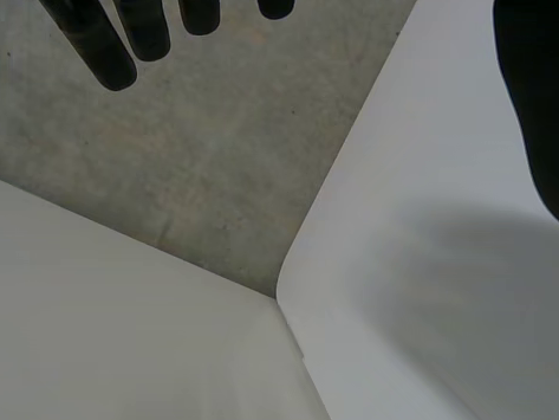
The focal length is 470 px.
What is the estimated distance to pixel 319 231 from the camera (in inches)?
19.17

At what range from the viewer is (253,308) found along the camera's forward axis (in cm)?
47.6

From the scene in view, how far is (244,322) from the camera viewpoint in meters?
0.421

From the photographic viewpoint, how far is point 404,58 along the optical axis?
0.475m

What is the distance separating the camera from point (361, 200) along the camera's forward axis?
0.426 m

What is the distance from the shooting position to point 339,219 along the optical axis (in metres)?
0.452

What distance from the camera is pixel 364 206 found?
416 millimetres

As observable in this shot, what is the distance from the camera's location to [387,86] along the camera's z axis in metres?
0.486

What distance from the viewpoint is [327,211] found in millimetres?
491
